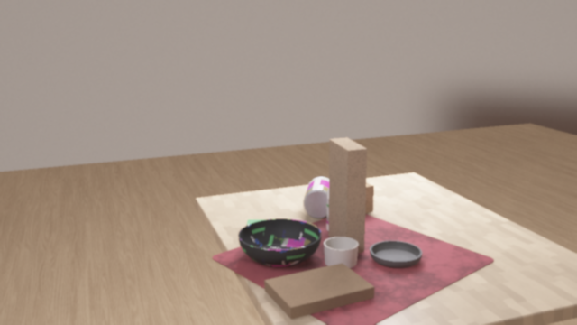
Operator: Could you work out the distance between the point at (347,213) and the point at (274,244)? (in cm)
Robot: Roughly 17.4 centimeters
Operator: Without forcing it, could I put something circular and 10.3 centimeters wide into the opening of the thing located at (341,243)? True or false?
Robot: False
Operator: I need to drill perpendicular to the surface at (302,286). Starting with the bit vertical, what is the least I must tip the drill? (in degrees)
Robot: Roughly 0°
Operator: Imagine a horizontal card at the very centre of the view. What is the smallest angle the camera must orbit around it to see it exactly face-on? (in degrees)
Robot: Roughly 75°
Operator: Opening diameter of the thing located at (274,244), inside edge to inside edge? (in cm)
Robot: Roughly 16.3 centimeters
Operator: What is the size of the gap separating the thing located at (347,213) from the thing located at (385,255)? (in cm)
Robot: Roughly 1.7 centimeters
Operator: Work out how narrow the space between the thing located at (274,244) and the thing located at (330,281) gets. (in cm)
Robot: Roughly 4.0 centimeters
